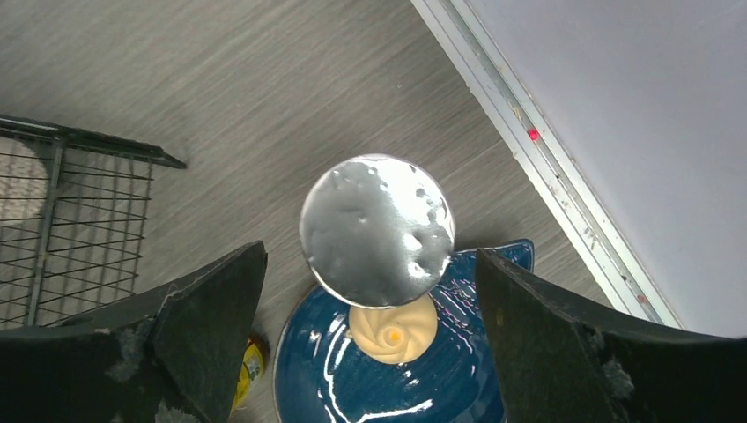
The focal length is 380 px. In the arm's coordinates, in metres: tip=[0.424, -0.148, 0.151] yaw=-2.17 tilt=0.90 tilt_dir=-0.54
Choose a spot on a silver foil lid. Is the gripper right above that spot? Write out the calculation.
Silver foil lid: at (377, 219)
Going straight down, the gripper lands at: (367, 255)
Gap right in the image ~ 0.005 m
Gap up in the image ~ 0.014 m
Image right, in the arm's axes = (cos(yaw), sin(yaw)) = (cos(-2.17), sin(-2.17)) = (-0.564, -0.826)
Image up, in the arm's axes = (-sin(yaw), cos(yaw)) = (0.826, -0.564)
Move = gap right * image right + gap up * image up = 0.005 * (-0.564, -0.826) + 0.014 * (0.826, -0.564) = (0.009, -0.012) m
New position = tip + move = (0.424, -0.148) + (0.009, -0.012) = (0.433, -0.160) m
Length of the move = sqrt(0.009**2 + (-0.012)**2) = 0.015 m
Lined up (within 0.02 m)? 0.015 < 0.02, so yes
